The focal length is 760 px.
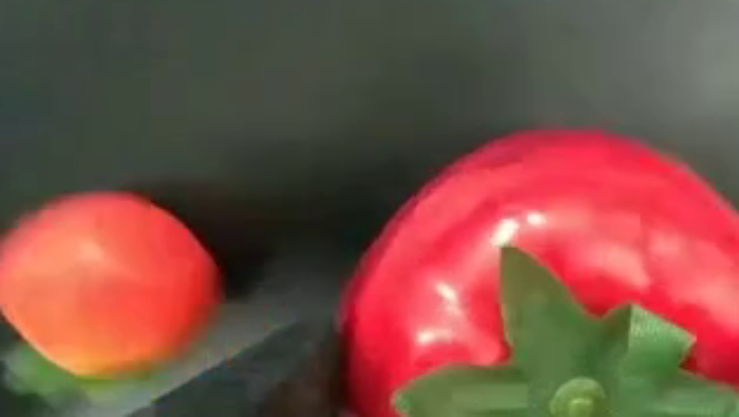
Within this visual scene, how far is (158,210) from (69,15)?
0.141ft

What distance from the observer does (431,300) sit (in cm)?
9.4

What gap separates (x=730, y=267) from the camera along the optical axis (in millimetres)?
91

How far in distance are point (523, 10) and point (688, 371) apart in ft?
0.27

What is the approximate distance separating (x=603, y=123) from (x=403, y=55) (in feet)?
0.14

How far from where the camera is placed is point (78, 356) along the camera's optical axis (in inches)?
5.19

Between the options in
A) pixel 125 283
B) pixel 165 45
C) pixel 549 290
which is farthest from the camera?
pixel 165 45

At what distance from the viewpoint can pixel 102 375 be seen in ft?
0.44

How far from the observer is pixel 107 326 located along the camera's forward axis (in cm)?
13.0

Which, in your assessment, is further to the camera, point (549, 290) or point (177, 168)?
point (177, 168)

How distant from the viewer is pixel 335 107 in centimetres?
15.2

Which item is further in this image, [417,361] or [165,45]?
[165,45]

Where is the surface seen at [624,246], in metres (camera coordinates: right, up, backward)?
(0.031, -0.005, -0.090)

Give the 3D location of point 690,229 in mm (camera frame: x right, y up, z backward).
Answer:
(41, -3, -91)

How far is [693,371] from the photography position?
9.0cm

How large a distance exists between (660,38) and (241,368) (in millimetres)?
104

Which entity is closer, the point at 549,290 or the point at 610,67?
the point at 549,290

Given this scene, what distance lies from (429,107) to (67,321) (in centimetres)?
7.3

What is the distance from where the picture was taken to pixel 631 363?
84 millimetres

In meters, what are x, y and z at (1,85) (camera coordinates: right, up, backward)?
(-0.069, 0.023, -0.159)

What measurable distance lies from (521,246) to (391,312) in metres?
0.02

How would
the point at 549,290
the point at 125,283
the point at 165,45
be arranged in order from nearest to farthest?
the point at 549,290 < the point at 125,283 < the point at 165,45

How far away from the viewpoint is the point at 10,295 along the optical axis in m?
0.13
